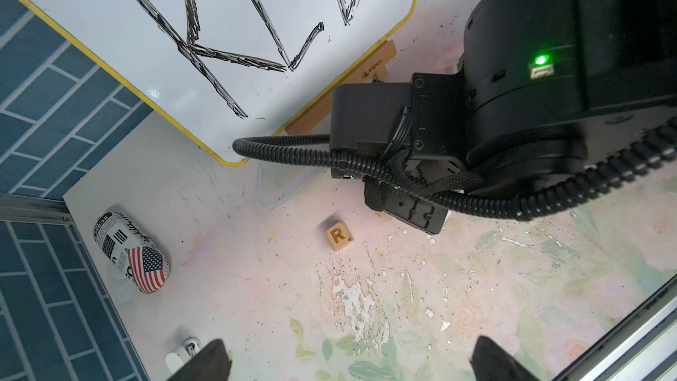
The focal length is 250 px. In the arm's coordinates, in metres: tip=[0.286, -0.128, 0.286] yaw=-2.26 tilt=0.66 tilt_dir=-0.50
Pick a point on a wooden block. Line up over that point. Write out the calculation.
Wooden block: pixel (339, 235)
Where the gripper would land: (377, 271)
Offset right in the image ≈ -0.051 m
Offset up in the image ≈ 0.048 m
Image right, in the arm's axes = (cos(yaw), sin(yaw)) = (cos(-2.26), sin(-2.26)) = (-0.636, -0.772)
Image up, in the arm's axes = (-sin(yaw), cos(yaw)) = (0.772, -0.636)
Move = offset right × image right + offset up × image up = -0.051 × (-0.636, -0.772) + 0.048 × (0.772, -0.636) = (0.069, 0.009) m
Target = tip + move = (0.286, -0.128) + (0.069, 0.009) = (0.355, -0.119) m
Distance to move = √(0.069² + 0.009²) = 0.070 m
Lined up to begin with (within 0.02 m)? 0.070 ≥ 0.02, so no
